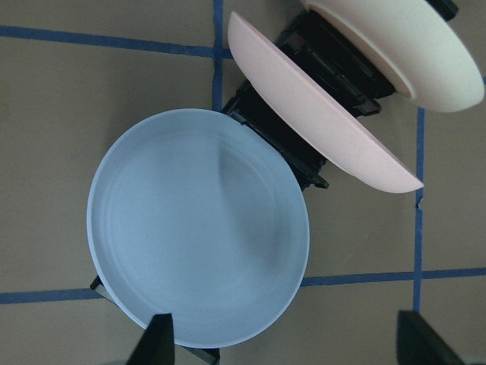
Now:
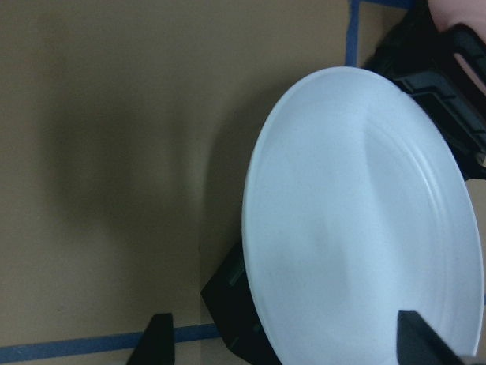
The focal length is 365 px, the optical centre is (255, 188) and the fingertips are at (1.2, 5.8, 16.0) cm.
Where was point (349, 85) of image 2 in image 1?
[194, 119]
